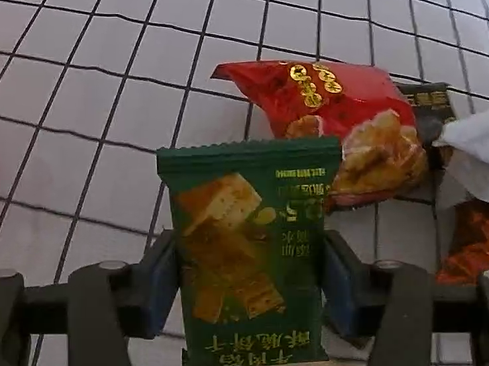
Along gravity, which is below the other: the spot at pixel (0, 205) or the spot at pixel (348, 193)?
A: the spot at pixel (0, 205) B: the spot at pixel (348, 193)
A
